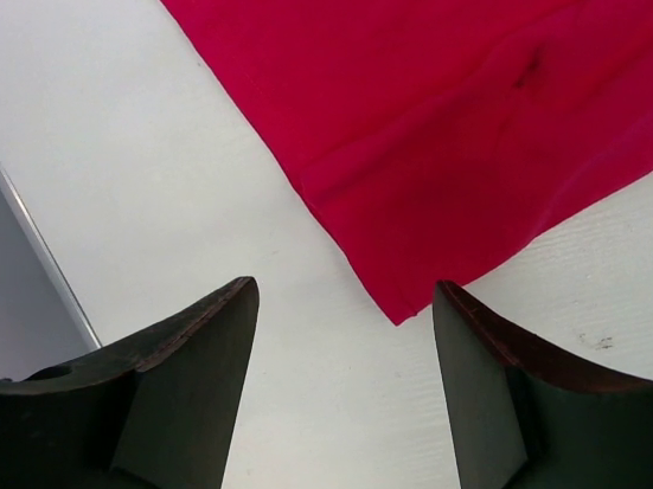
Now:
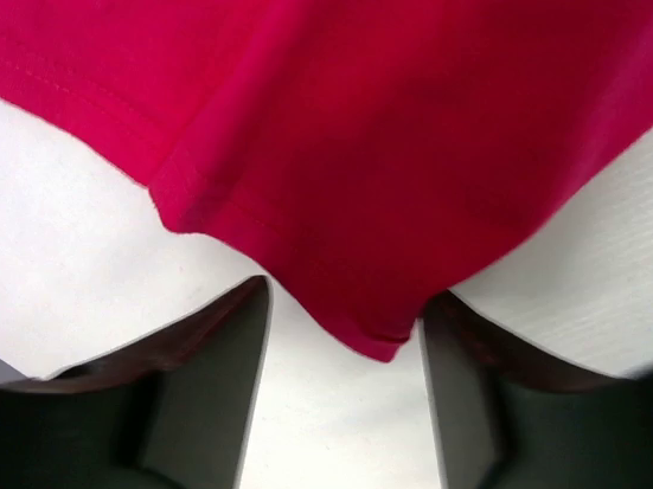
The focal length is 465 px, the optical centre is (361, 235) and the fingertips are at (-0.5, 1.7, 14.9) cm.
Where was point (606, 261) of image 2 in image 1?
[533, 293]
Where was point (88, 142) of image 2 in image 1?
[260, 134]
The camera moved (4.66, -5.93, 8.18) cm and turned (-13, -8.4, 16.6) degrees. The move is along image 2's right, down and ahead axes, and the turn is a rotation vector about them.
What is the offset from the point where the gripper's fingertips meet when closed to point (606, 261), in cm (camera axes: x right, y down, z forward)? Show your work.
Same point in image 1: (533, 293)
Lens distortion: small
With the camera's turn undone = (533, 293) rotated by (13, 8.4, -16.6) degrees = (612, 122)
Disparity in y = 122 - 261 = -139 px
Pixels from centre = 122 - 235 = -113 px
Depth = (focal length * move down - pixels from centre * move ahead) / disparity = (465 * (-5.93) - (-113) * 8.18) / (-139) = (-2757.45 - (-924.34)) / (-139) = -1833.11 / (-139) = 13.2 cm
Right of the camera = (x - centre x) * depth / focal length = (606 - 361) * 13.2 / 465 = 7.0 cm
Down from the camera = (y - centre y) * depth / focal length = (261 - 235) * 13.2 / 465 = 0.7 cm
From the fingertips = (right, down, depth) - fingertips = (7.0, 0.7, 13.2) - (-0.5, 1.7, 14.9) = (7.5, -1.0, -1.7) cm
Would closing now pinch that exact spot? no
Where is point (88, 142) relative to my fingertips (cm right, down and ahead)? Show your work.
Same point in image 1: (260, 134)
Lens distortion: small
With the camera's turn undone = (260, 134) rotated by (13, 8.4, -16.6) degrees = (283, 47)
Disparity in x = 283 - 88 = 195 px
Pixels from centre = 283 - 361 = -78 px
Depth = (focal length * move right - pixels from centre * move ahead) / disparity = (465 * 4.66 - (-78) * 8.18) / 195 = (2166.9 - (-638.04)) / 195 = 2804.94 / 195 = 14.4 cm
Right of the camera = (x - centre x) * depth / focal length = (88 - 361) * 14.4 / 465 = -8.5 cm
Down from the camera = (y - centre y) * depth / focal length = (142 - 235) * 14.4 / 465 = -2.9 cm
From the fingertips = (right, down, depth) - fingertips = (-8.5, -2.9, 14.4) - (-0.5, 1.7, 14.9) = (-8.0, -4.6, -0.5) cm
Would closing now pinch that exact spot? no
